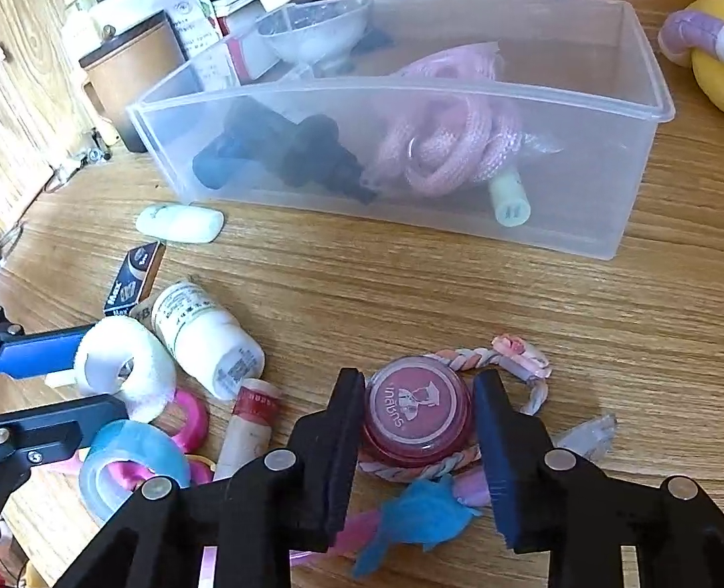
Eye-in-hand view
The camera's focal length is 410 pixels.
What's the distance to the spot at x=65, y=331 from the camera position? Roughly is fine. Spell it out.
One hundred forty-four millimetres
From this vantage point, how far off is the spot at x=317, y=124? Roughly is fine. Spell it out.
One hundred fifty-six millimetres
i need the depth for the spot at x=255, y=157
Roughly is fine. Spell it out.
One hundred ninety millimetres
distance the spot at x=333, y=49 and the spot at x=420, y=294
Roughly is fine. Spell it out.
Two hundred thirty-five millimetres
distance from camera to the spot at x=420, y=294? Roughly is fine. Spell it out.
One hundred sixty-three millimetres
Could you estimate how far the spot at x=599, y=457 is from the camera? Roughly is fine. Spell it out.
One hundred five millimetres
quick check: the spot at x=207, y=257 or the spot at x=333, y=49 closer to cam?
The spot at x=207, y=257
